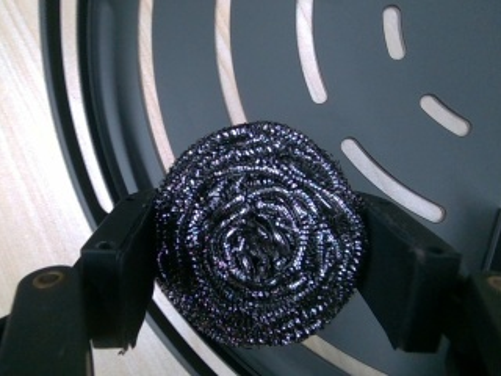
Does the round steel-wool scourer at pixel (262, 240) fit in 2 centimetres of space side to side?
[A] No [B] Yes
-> [A]
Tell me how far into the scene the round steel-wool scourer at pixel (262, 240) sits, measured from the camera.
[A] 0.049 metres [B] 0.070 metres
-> [B]
